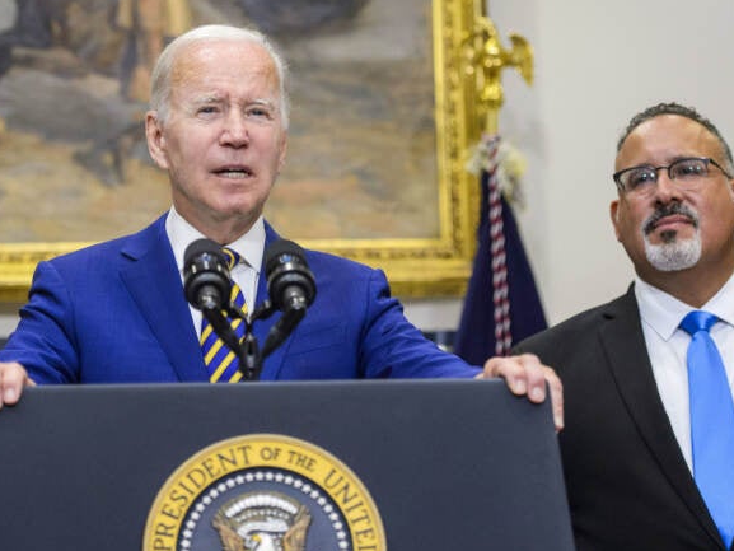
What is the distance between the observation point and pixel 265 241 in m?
2.55

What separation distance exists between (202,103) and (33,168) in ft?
8.96

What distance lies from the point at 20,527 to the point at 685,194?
2.20 metres

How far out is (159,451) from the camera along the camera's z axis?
1.79 metres

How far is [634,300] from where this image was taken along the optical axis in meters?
3.43

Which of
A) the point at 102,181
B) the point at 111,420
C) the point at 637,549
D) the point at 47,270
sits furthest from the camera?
the point at 102,181

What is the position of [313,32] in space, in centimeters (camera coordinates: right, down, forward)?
(-22, -102, 526)

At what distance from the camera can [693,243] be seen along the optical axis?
10.9ft

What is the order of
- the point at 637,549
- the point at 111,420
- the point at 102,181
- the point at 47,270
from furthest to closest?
1. the point at 102,181
2. the point at 637,549
3. the point at 47,270
4. the point at 111,420

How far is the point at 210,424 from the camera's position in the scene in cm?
180

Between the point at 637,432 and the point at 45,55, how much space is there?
306 cm

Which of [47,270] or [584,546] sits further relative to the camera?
[584,546]

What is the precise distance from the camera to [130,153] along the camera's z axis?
5077 mm

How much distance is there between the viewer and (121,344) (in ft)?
7.64

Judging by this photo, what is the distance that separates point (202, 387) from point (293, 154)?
3439 millimetres

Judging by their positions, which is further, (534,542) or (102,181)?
(102,181)

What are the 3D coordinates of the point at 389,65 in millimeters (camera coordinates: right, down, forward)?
(97, -887, 5288)

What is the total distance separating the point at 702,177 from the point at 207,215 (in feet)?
5.14

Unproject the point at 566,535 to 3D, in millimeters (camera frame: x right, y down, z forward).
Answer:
(296, 385, 1849)

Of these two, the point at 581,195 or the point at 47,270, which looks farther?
the point at 581,195

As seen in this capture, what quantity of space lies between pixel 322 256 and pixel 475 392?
73 cm

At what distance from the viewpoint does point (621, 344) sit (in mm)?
3303

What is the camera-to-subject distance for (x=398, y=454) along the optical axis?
1827 millimetres
